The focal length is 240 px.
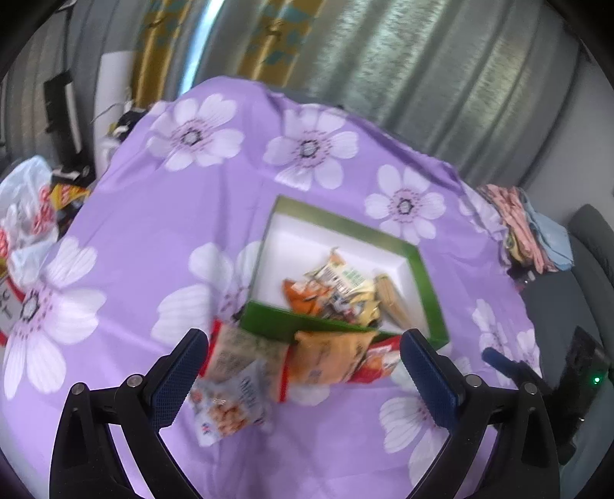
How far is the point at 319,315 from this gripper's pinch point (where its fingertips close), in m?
0.125

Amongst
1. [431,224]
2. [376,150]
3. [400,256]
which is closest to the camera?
[400,256]

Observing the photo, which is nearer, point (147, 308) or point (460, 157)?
point (147, 308)

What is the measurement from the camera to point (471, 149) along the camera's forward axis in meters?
0.874

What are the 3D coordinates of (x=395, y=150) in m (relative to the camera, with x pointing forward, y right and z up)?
(0.529, 0.233, 0.289)

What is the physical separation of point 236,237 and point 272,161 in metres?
0.282

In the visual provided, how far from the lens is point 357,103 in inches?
32.16

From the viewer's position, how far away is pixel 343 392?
0.249 metres

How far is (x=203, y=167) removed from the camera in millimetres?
444

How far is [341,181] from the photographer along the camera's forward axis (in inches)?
22.44

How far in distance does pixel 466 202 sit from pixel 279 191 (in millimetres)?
549

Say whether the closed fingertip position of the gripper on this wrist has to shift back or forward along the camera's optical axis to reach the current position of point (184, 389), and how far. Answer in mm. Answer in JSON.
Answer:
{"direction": "back", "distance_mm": 52}

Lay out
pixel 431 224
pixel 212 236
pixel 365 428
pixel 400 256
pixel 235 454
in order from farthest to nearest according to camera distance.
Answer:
pixel 431 224 > pixel 400 256 > pixel 212 236 > pixel 365 428 > pixel 235 454

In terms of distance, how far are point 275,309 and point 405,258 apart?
12.19 inches

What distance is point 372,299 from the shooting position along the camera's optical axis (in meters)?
0.308

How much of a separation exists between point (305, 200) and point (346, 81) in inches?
26.29

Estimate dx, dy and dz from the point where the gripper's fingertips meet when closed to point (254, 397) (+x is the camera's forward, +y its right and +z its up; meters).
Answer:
(0.042, -0.043, -0.079)

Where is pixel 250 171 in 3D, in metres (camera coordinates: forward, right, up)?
(0.517, -0.128, 0.215)

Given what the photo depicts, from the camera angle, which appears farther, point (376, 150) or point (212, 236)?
point (376, 150)

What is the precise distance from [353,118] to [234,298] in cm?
50.4

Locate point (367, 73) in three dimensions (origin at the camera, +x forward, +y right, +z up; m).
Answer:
(0.717, 0.255, 0.772)

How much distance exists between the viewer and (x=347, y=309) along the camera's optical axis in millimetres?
277

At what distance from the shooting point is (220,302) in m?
0.272

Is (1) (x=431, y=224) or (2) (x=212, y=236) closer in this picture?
(2) (x=212, y=236)

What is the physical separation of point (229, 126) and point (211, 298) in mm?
435

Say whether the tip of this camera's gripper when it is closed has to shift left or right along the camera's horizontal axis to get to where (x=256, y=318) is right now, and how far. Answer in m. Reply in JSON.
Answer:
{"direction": "left", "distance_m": 0.049}

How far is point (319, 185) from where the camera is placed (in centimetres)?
57.6
